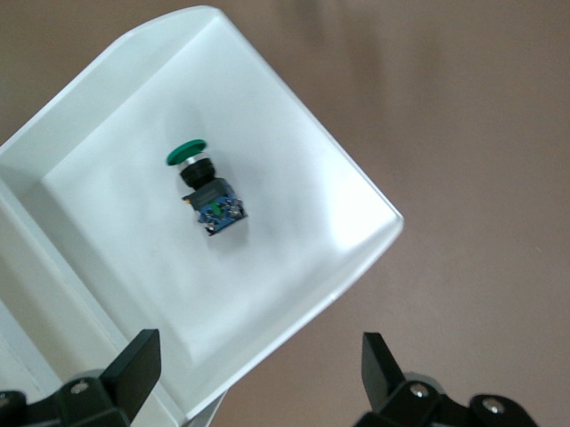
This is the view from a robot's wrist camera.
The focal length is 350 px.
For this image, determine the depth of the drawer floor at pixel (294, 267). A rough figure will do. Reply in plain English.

The distance between the lens and the drawer floor at pixel (294, 267) is 12 inches.

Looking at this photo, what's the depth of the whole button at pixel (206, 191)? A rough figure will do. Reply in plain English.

The camera's distance to the whole button at pixel (206, 191) comes out to 11 inches.

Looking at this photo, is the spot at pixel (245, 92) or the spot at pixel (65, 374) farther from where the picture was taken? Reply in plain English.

Between the spot at pixel (245, 92) and the spot at pixel (65, 374), the greater distance from the camera belongs to the spot at pixel (245, 92).

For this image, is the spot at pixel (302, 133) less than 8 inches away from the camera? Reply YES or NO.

NO

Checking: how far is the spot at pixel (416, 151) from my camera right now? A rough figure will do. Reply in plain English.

From where the picture was taken, the spot at pixel (416, 151) is about 14 inches away.

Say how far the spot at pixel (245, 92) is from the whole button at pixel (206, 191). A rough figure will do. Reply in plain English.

The segment joining the spot at pixel (245, 92) and the whole button at pixel (206, 191) has a length of 4 inches.

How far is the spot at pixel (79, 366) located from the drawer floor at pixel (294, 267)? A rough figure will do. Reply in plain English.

The distance separating the spot at pixel (79, 366) and the drawer floor at pixel (294, 267) is roughly 8 inches.

